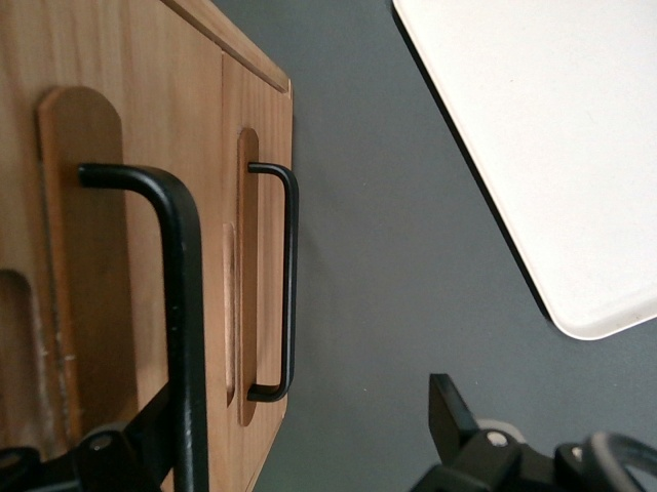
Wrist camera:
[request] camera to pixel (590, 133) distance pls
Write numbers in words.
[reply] thirty-four centimetres
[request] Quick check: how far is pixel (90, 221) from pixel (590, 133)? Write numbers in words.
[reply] thirty-eight centimetres
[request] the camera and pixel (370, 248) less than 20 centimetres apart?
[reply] no
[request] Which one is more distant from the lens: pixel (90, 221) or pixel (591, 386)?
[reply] pixel (591, 386)
